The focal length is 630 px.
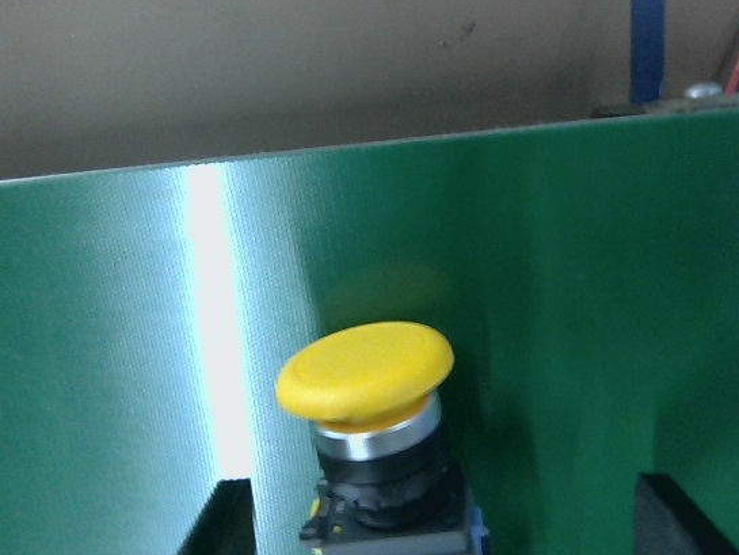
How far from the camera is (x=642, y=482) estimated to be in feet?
0.454

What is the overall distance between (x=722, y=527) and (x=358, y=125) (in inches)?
6.23

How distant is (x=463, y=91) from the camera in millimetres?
207

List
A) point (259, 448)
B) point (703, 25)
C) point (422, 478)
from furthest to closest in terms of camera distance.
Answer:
1. point (703, 25)
2. point (259, 448)
3. point (422, 478)

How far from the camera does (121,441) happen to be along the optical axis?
176mm

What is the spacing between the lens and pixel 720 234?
0.139 metres

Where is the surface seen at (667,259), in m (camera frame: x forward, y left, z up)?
(0.142, -0.068, 0.004)

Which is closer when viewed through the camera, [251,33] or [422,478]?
[422,478]

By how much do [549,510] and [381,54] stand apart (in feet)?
0.484

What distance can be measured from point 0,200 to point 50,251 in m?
0.018

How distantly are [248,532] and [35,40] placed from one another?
7.29 inches

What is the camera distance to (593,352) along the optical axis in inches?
5.94

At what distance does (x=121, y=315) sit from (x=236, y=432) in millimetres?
43

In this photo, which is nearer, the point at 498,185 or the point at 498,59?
the point at 498,185

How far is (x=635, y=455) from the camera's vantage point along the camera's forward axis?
0.155 m

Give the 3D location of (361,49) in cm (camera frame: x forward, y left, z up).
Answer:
(20.8, 0.3, 7.6)

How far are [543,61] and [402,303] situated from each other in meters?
0.102

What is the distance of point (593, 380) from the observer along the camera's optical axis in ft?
0.501

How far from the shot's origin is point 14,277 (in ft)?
0.549

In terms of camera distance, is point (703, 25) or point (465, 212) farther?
point (703, 25)

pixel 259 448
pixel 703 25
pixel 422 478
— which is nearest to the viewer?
pixel 422 478

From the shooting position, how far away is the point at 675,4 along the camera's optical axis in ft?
0.627

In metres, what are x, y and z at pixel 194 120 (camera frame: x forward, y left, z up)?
(0.222, 0.061, 0.055)
